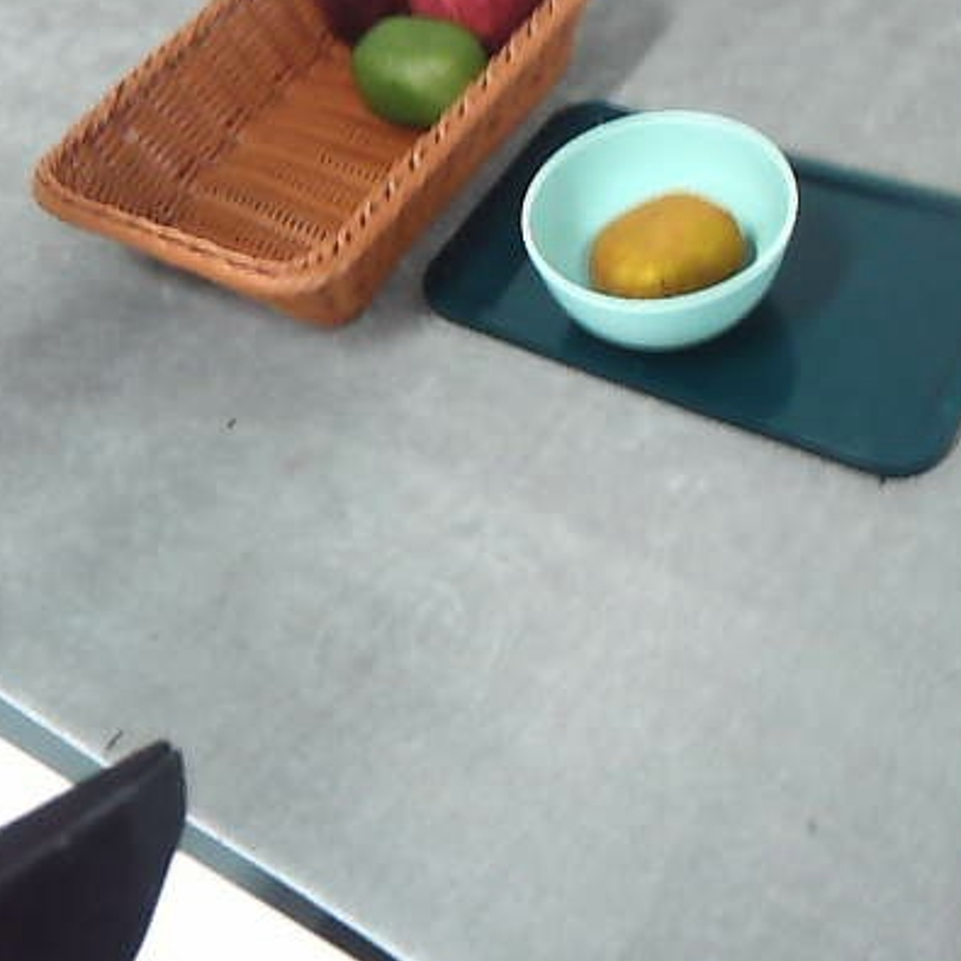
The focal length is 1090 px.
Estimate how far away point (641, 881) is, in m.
0.39
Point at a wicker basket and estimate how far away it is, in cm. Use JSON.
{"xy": [273, 161], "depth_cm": 60.8}
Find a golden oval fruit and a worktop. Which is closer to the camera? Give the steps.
Golden oval fruit: pixel (670, 244), depth ≈ 47.4 cm
Worktop: pixel (714, 660), depth ≈ 42.5 cm
Comparison: 42.5 < 47.4
Closer to the camera: worktop
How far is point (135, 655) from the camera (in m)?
0.46
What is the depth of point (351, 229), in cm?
49.1
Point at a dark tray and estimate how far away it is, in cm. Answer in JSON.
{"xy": [898, 317], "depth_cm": 49.7}
